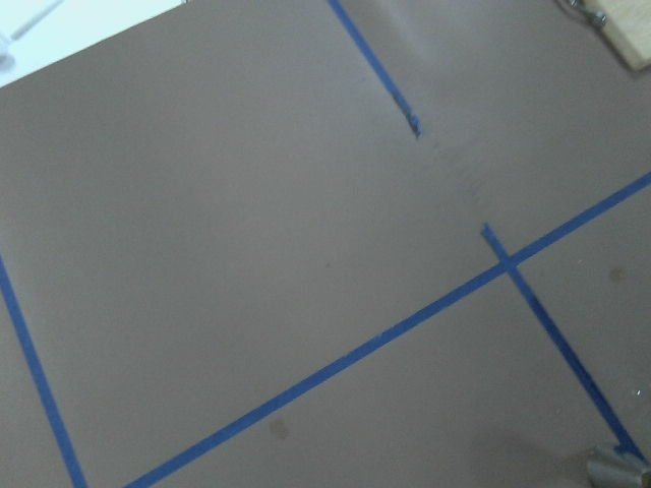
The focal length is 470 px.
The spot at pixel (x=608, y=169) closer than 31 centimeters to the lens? no
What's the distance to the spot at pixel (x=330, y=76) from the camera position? 48.2 centimeters from the camera.
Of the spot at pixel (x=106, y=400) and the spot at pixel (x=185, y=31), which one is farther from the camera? It would be the spot at pixel (x=185, y=31).
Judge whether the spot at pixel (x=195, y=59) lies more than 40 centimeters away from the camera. yes
